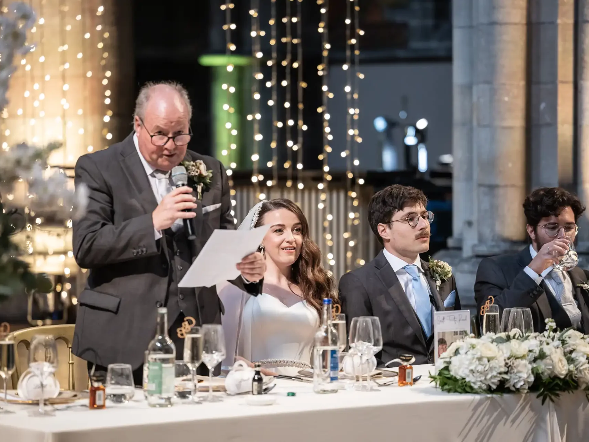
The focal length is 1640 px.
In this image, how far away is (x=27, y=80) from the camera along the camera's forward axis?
12379 mm

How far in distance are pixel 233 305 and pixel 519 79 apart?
15.2 ft

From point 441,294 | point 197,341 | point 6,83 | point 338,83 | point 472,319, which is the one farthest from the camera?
point 338,83

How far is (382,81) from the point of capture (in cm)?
1849

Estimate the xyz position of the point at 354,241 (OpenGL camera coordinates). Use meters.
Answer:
(0.50, -0.17, -13.65)

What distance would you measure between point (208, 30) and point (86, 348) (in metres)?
14.4

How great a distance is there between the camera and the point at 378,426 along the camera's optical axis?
4.82m

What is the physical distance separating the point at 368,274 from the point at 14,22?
11.0ft

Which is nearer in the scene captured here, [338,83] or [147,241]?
[147,241]

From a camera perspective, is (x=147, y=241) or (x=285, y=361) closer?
(x=147, y=241)

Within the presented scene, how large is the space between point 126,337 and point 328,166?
13.0 metres

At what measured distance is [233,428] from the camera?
4.51 m

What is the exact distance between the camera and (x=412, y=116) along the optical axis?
18218 millimetres

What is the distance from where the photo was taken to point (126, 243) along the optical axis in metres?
5.31

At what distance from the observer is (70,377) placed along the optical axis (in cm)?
611

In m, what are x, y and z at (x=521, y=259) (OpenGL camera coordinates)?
(0.99, -0.17, -7.18)

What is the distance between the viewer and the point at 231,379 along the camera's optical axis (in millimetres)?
4975

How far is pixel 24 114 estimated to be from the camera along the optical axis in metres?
12.4

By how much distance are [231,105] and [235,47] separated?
335cm

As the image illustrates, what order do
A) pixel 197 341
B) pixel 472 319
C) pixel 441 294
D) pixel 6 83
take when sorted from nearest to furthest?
pixel 6 83, pixel 197 341, pixel 472 319, pixel 441 294

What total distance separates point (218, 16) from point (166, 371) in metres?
15.1

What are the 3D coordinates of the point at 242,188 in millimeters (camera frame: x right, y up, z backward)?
(-445, 276, -14047)

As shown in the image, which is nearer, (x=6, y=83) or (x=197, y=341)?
(x=6, y=83)
